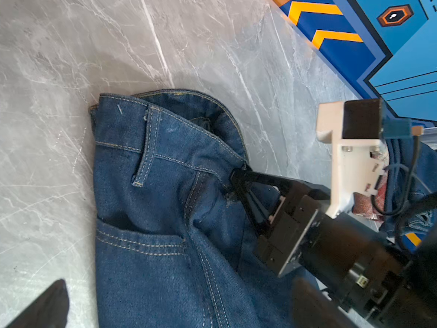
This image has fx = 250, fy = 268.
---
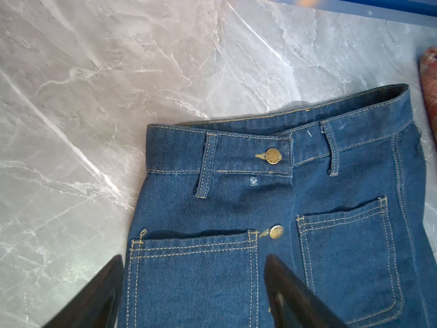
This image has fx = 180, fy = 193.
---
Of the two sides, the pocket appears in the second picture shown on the right.
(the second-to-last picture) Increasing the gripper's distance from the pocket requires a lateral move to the right.
